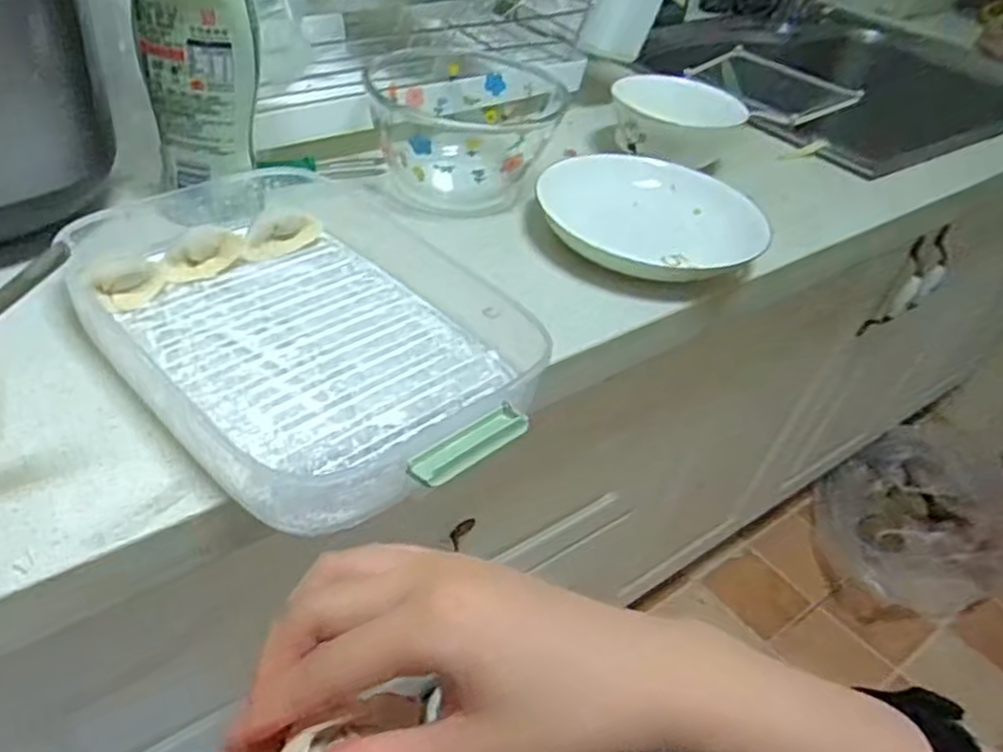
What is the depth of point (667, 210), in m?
0.591
